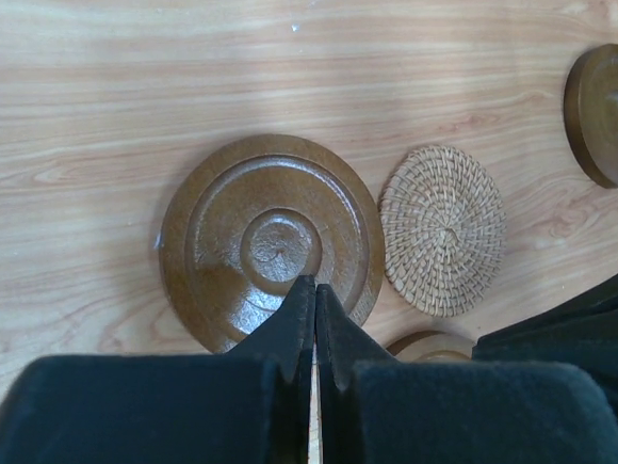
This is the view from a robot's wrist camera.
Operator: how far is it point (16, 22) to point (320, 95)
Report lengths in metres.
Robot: 0.130 m.
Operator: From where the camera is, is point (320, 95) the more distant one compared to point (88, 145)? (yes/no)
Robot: Yes.
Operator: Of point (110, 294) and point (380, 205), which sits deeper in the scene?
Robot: Point (380, 205).
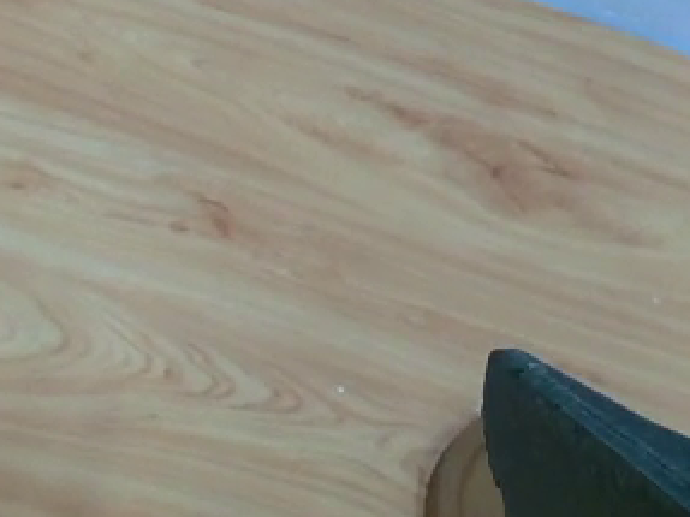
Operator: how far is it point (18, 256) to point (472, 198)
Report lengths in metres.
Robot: 0.231 m.
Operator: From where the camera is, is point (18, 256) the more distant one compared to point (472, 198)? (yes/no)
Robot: No.
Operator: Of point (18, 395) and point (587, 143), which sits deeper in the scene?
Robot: Point (587, 143).
